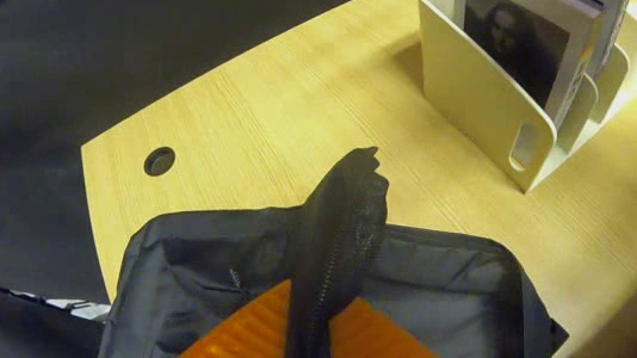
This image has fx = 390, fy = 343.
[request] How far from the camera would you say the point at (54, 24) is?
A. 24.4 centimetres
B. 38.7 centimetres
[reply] B.
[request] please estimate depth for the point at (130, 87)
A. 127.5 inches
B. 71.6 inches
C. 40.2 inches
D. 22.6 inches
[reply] D.
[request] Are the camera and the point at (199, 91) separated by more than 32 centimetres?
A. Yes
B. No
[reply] A.
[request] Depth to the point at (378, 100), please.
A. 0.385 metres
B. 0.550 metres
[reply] B.
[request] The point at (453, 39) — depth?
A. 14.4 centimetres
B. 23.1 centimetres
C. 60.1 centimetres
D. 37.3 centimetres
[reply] D.
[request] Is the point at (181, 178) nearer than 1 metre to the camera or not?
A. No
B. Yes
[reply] B.
